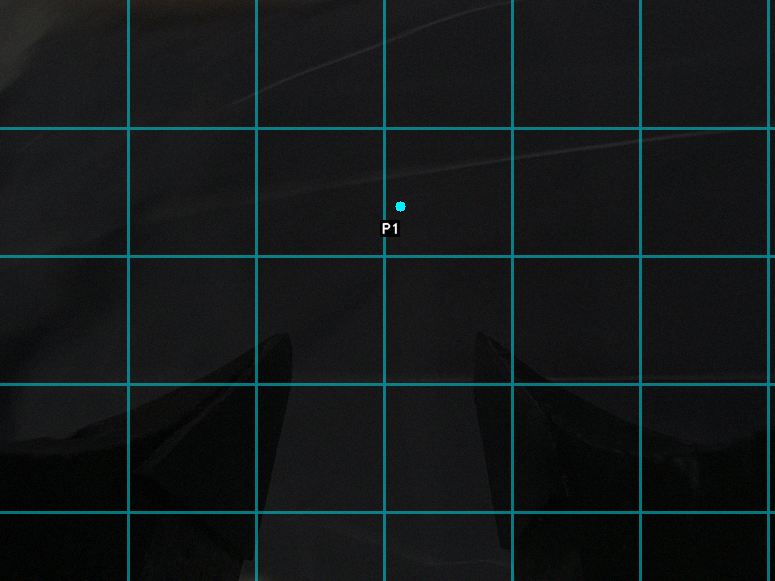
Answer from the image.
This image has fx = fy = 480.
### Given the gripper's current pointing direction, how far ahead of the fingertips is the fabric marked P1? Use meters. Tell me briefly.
About 0.091 meters along the axis.

